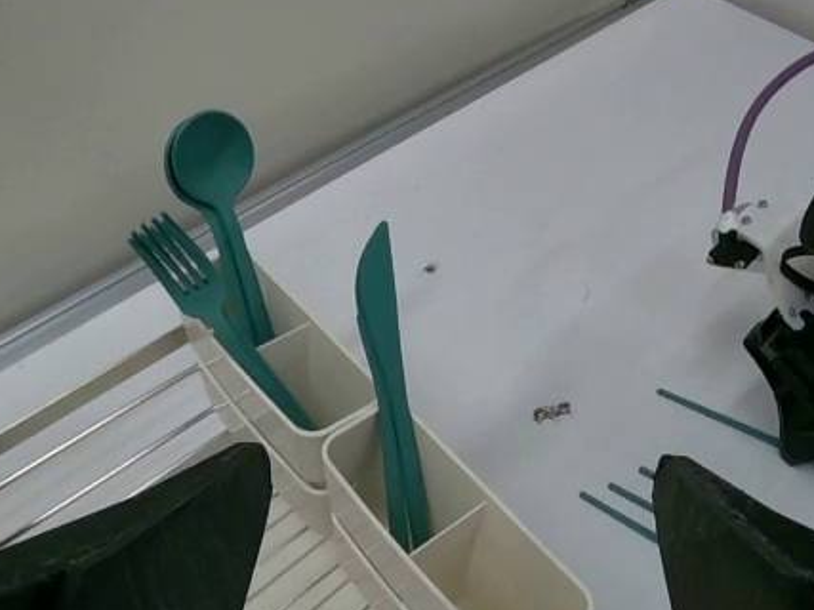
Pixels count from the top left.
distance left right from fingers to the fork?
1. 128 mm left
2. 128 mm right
1.
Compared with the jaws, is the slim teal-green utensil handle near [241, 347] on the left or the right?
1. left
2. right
1.
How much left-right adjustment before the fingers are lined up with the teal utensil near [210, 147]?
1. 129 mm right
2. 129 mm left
2.
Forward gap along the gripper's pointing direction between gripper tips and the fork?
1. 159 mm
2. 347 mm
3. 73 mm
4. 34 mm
1.
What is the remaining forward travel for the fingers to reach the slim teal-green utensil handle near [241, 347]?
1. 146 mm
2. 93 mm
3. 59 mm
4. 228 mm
1.
